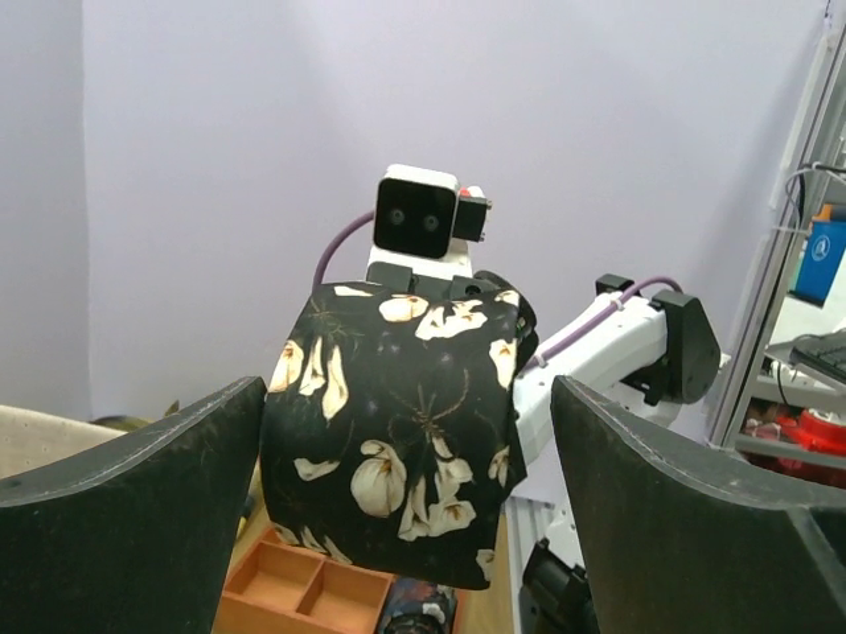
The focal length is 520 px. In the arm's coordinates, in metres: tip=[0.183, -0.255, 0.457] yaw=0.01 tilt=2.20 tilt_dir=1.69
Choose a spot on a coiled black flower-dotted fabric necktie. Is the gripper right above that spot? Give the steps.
Coiled black flower-dotted fabric necktie: at (391, 456)
Where the gripper would land: (404, 388)
Error right in the picture ≈ -0.001 m
Error up in the picture ≈ -0.019 m
Picture right, in the arm's axes = (cos(yaw), sin(yaw)) = (cos(0.01), sin(0.01)) = (1.000, 0.010)
Picture up, in the arm's axes = (-sin(yaw), cos(yaw)) = (-0.010, 1.000)
Move = error right * picture right + error up * picture up = -0.001 * (1.000, 0.010) + (-0.019) * (-0.010, 1.000) = (-0.001, -0.019) m
Goal = tip + move = (0.183, -0.255) + (-0.001, -0.019) = (0.182, -0.274) m
Length of the move = sqrt((-0.001)^2 + (-0.019)^2) = 0.019 m
Lined up (within 0.02 m)? 0.019 < 0.02, so yes
